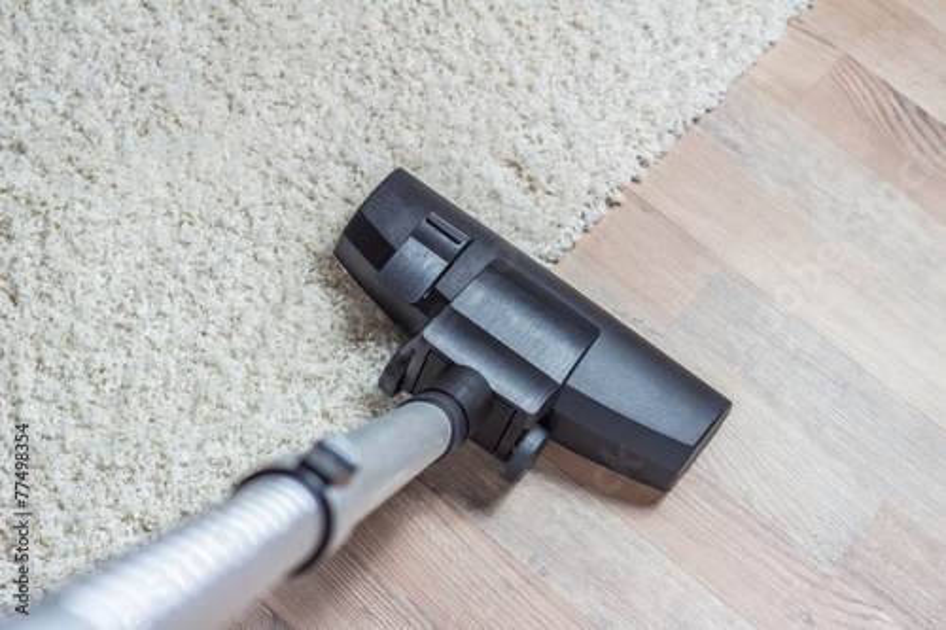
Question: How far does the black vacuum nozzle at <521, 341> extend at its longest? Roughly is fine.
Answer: 26 centimeters.

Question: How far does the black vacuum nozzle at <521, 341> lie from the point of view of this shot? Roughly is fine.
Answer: 87 centimeters.

